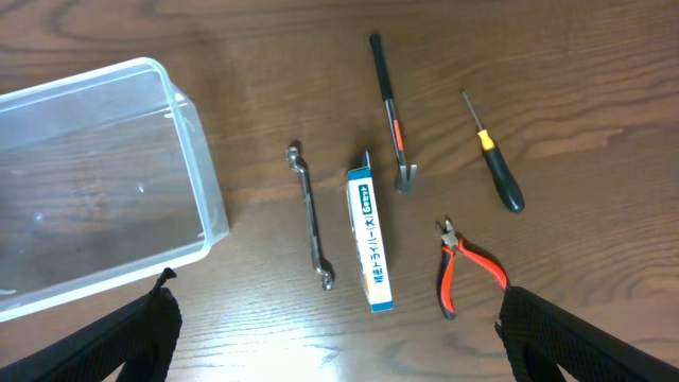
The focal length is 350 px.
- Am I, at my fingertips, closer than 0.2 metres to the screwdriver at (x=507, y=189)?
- no
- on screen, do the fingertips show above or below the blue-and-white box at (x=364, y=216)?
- below
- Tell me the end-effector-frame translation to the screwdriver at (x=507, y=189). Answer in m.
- 0.188 metres right, 0.086 metres down and 0.275 metres forward
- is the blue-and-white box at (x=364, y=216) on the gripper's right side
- yes
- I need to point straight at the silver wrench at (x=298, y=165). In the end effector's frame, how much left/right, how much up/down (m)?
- 0.044 metres left and 0.065 metres down
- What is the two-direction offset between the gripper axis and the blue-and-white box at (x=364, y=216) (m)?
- 0.024 metres right and 0.084 metres down
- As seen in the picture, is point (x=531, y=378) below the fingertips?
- yes
